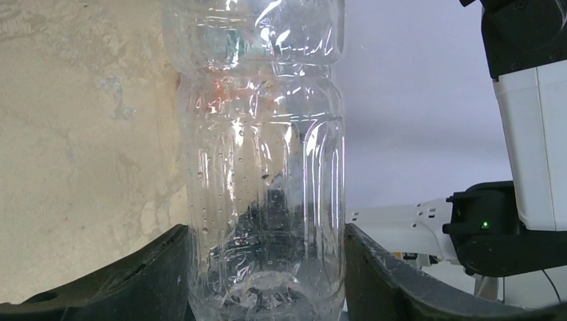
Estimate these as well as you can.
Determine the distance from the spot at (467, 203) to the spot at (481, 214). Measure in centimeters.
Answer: 2.2
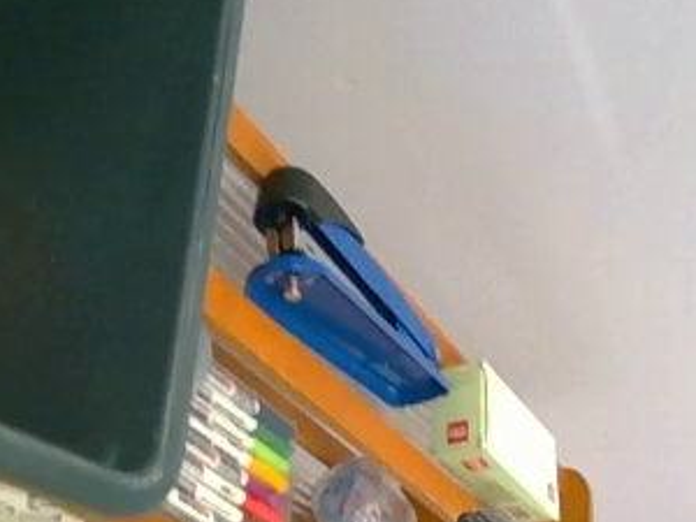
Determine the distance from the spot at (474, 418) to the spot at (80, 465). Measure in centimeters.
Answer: 34.0
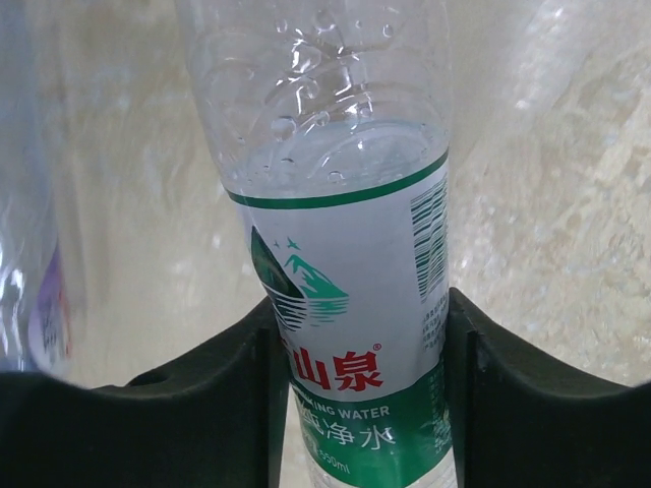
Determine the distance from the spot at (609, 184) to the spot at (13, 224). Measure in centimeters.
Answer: 24.7
